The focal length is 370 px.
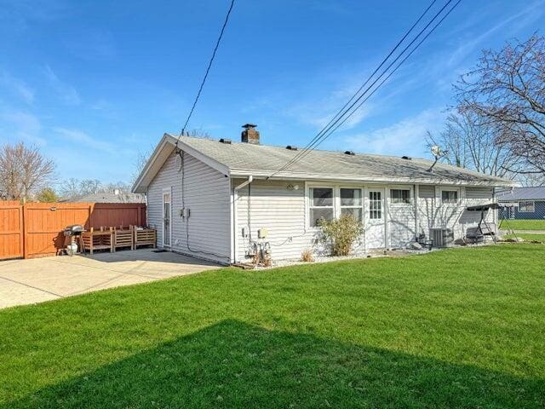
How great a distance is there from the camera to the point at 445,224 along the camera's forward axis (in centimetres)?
1431

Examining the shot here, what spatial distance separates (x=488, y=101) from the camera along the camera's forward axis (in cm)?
1411

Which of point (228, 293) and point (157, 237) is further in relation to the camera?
point (157, 237)

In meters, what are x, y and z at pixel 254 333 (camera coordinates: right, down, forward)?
(-0.21, 1.51, 4.36)

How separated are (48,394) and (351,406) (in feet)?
7.94

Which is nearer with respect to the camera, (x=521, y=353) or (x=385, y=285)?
(x=521, y=353)

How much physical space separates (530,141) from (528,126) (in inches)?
35.1

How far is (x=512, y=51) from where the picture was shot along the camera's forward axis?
1332cm

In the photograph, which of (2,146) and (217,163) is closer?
(217,163)

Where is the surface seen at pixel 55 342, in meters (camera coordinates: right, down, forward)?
(-2.46, 1.56, 4.23)

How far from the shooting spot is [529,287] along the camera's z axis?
6.52m

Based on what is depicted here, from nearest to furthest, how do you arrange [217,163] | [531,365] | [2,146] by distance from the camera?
[531,365] < [217,163] < [2,146]

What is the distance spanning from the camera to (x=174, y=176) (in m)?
12.6

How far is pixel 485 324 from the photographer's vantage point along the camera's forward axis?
15.0ft

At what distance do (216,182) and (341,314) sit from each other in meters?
5.86

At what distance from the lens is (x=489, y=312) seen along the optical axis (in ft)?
16.6

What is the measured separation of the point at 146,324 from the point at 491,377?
3837 millimetres

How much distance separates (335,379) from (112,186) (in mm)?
52314

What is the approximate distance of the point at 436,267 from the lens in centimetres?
866

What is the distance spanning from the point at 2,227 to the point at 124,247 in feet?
12.1

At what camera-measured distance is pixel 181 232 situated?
12180mm

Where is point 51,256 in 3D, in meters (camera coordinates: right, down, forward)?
(-7.14, 1.66, 12.02)

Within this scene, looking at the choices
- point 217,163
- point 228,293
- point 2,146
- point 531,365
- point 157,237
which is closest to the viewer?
point 531,365
